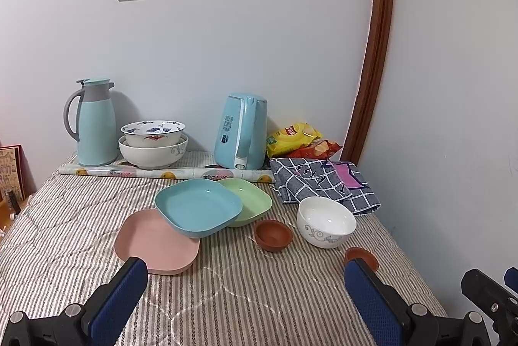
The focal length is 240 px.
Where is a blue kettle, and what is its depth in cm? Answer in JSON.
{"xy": [243, 130], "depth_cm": 53.0}
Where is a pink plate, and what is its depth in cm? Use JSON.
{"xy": [145, 236], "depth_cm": 38.7}
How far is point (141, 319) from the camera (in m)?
0.260
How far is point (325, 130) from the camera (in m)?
0.791
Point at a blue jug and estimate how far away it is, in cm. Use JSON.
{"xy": [96, 135], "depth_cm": 52.3}
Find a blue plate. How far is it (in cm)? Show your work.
Position in the image: (198, 206)
Opposite edges: (166, 220), (232, 192)
Apparent size = sqrt((232 - 166)^2 + (220 - 192)^2) = 72 px
Physical size ≈ 13.2 cm
Distance from the camera = focal length * physical size / apparent size = 240 * 13.2 / 72 = 44.0 cm
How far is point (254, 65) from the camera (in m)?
0.636
